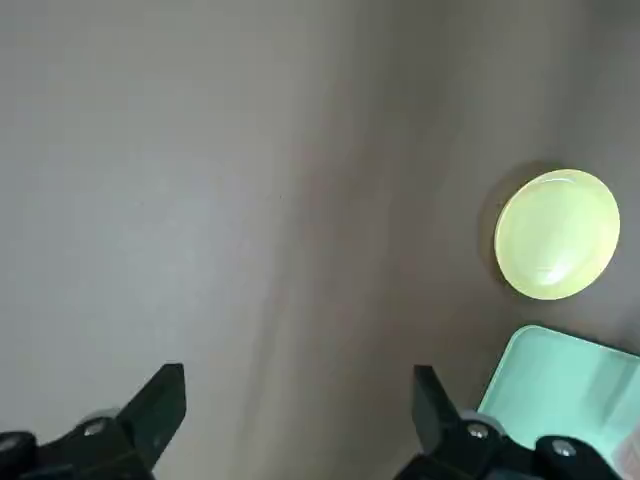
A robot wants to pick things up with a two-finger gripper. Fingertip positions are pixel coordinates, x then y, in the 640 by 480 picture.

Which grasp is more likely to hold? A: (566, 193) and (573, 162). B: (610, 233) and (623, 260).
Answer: A

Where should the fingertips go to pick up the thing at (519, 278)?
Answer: [[527, 301], [536, 275]]

